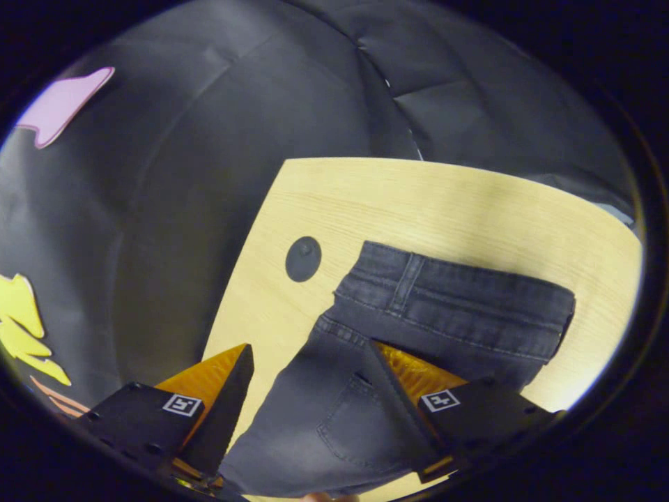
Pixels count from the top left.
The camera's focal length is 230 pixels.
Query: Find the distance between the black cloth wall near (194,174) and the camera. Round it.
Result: 10 in
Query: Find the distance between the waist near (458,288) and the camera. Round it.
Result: 5 in
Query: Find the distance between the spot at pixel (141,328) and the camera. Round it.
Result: 10 in
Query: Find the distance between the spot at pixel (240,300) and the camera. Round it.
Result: 12 in
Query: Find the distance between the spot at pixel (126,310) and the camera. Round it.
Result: 9 in
